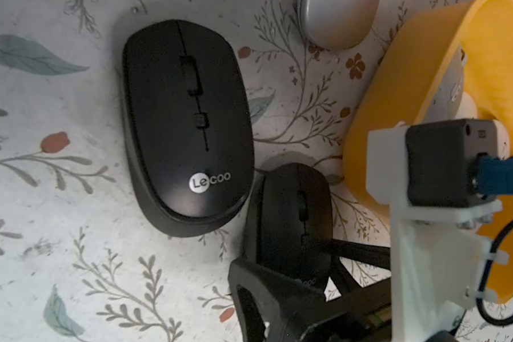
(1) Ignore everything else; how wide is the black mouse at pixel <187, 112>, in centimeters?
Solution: 5.6 cm
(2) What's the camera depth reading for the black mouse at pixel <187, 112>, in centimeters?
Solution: 17.1 cm
